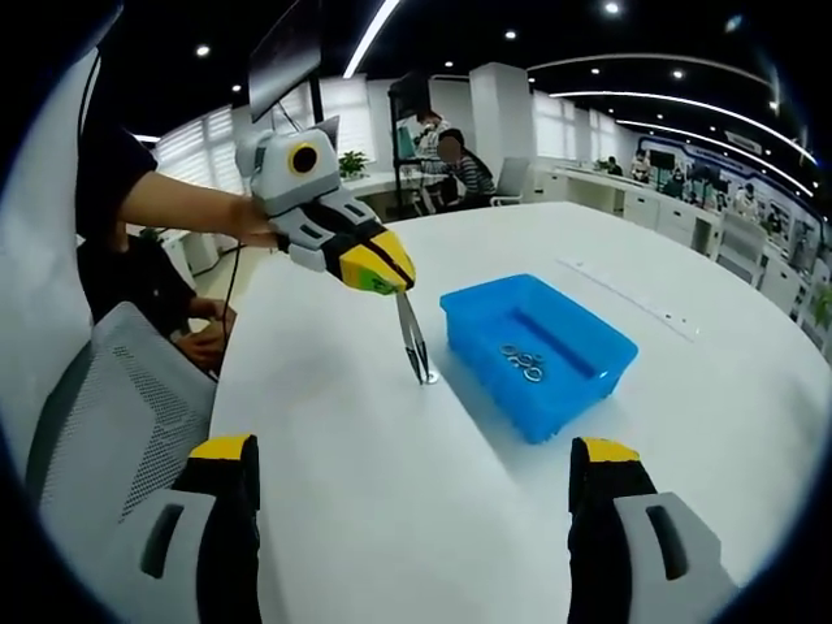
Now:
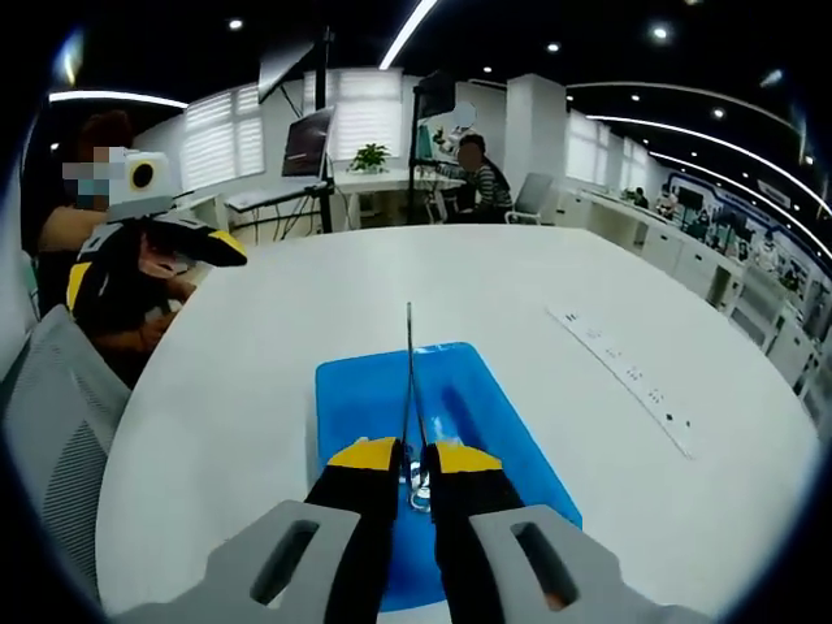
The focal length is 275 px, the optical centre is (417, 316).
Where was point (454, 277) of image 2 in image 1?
[481, 248]
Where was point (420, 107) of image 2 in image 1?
[397, 109]
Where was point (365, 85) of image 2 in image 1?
[332, 95]
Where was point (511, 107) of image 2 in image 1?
[476, 97]
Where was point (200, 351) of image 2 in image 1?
[286, 332]
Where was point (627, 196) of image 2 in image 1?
[600, 167]
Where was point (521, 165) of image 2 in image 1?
[494, 152]
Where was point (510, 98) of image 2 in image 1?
[474, 88]
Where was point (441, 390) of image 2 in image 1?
[511, 311]
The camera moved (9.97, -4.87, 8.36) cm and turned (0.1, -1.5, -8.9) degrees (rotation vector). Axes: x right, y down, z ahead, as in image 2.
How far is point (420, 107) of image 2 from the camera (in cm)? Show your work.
Match in image 1: (397, 109)
Lens distortion: too large to triangulate
Depth ≈ 146.3 cm
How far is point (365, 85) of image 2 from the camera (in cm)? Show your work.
Match in image 1: (332, 95)
Lens distortion: too large to triangulate
Depth ≈ 289.1 cm
